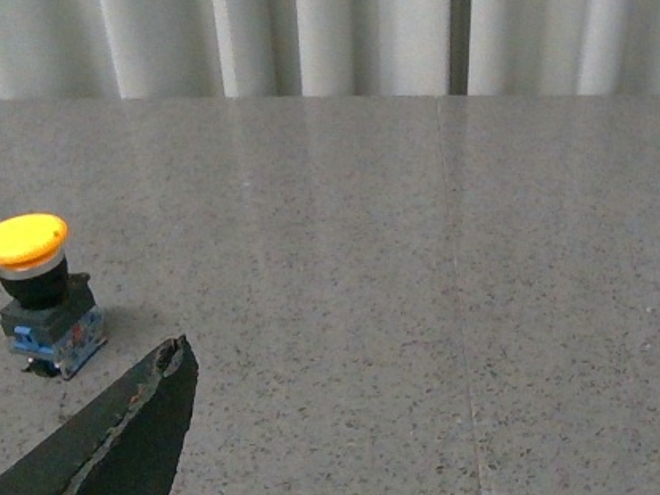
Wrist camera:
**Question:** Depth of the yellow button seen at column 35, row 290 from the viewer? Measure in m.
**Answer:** That's 0.305 m.

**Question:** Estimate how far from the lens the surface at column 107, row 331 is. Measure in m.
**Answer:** Looks like 0.362 m.

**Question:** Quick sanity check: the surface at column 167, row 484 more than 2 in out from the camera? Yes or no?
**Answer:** yes

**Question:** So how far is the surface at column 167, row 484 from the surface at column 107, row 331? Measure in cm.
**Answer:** Approximately 28.5 cm.

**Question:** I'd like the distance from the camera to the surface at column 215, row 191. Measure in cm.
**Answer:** 49.3 cm from the camera.

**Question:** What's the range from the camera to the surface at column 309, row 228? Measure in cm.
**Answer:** Depth: 44.1 cm.

